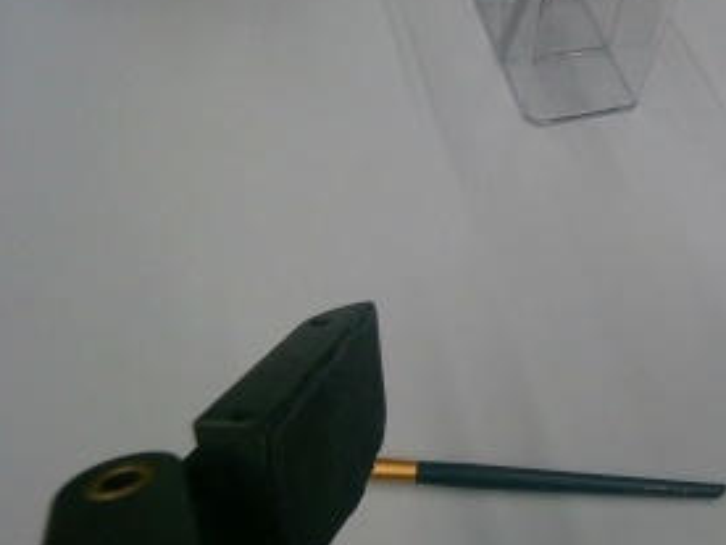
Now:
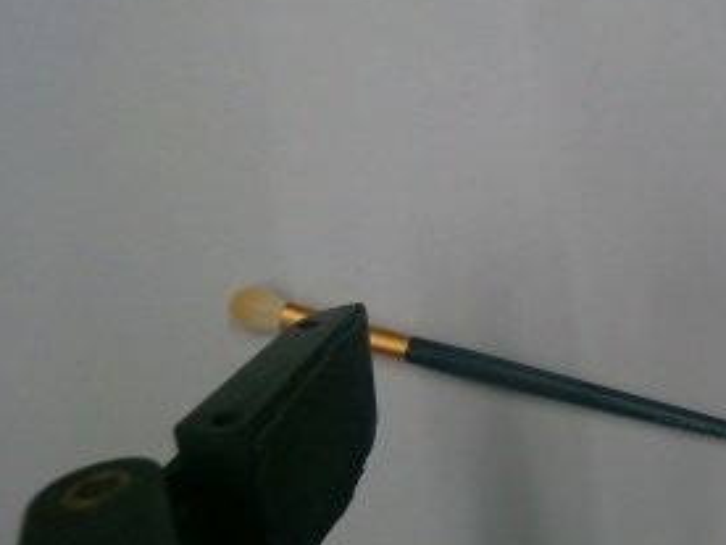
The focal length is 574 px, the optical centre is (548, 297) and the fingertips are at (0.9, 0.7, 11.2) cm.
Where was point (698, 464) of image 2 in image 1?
[669, 523]
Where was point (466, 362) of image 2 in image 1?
[467, 475]
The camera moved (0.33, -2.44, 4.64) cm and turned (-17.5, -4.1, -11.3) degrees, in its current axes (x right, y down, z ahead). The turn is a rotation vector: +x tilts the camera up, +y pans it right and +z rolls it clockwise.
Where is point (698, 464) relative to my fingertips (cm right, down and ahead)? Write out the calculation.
Same point in image 1: (669, 523)
Lens distortion: small
Corrected for the turn = (669, 523) rotated by (17.5, 4.1, 11.3) degrees = (674, 361)
Parallax in y = 361 - 464 = -103 px
Pixels from centre = 361 - 297 = 64 px
Depth = (focal length · move down - pixels from centre · move ahead) / parallax = (574 · (-2.44) - 64 · 4.64) / (-103) = (-1400.56 - 296.96) / (-103) = -1697.52 / (-103) = 16.5 cm
Right of the camera = (x - centre x) · depth / focal length = (698 - 548) · 16.5 / 574 = 4.3 cm
Down from the camera = (y - centre y) · depth / focal length = (464 - 297) · 16.5 / 574 = 4.8 cm
Offset = (right, down, depth) - fingertips = (4.3, 4.8, 16.5) - (0.9, 0.7, 11.2) = (3.4, 4.1, 5.3) cm
If I closed now, would that point be between the fingertips? no
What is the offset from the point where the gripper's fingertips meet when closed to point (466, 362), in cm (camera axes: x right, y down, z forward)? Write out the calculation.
Same point in image 1: (467, 475)
Lens distortion: small
Corrected for the turn = (467, 475) rotated by (17.5, 4.1, 11.3) degrees = (496, 280)
Parallax in y = 280 - 362 = -82 px
Pixels from centre = 280 - 297 = -17 px
Depth = (focal length · move down - pixels from centre · move ahead) / parallax = (574 · (-2.44) - (-17) · 4.64) / (-82) = (-1400.56 - (-78.88)) / (-82) = -1321.68 / (-82) = 16.1 cm
Right of the camera = (x - centre x) · depth / focal length = (466 - 548) · 16.1 / 574 = -2.3 cm
Down from the camera = (y - centre y) · depth / focal length = (362 - 297) · 16.1 / 574 = 1.8 cm
Offset = (right, down, depth) - fingertips = (-2.3, 1.8, 16.1) - (0.9, 0.7, 11.2) = (-3.2, 1.1, 4.9) cm
If I closed now, would that point be between the fingertips? no
